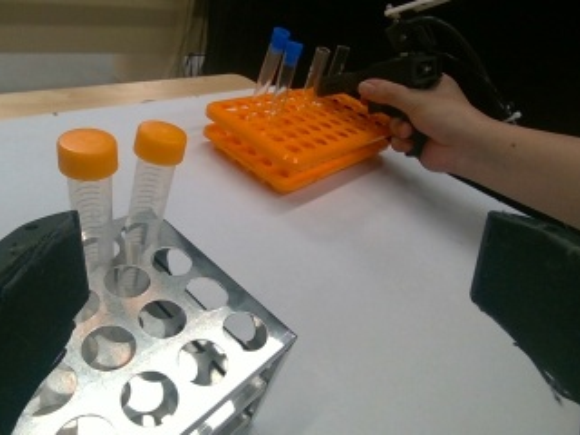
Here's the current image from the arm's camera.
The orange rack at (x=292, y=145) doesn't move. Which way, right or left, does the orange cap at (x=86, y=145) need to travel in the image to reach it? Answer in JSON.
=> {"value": "right"}
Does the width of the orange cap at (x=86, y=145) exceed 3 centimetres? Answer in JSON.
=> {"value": false}
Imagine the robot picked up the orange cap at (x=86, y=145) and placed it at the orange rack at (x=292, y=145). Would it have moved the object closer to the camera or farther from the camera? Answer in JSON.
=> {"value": "farther"}
